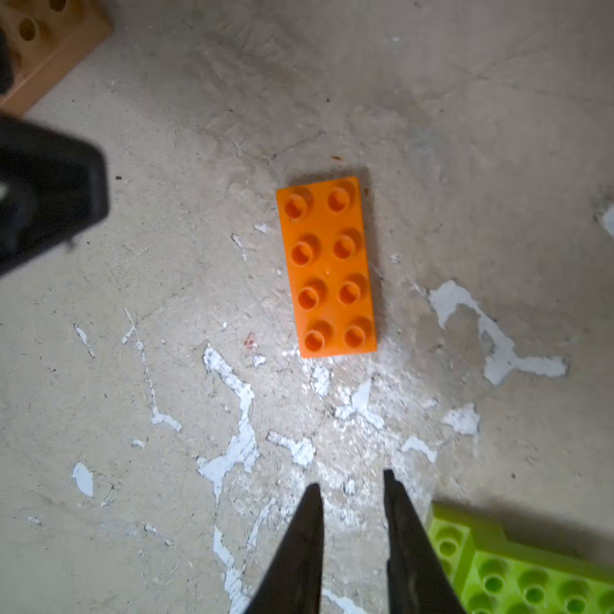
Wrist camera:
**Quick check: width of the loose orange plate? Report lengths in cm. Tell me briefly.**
About 3.2 centimetres.

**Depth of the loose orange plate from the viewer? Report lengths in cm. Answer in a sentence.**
The camera is 13.4 centimetres from the loose orange plate.

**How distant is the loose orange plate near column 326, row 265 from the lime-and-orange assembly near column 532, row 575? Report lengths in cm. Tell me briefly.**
14.1 centimetres or so.

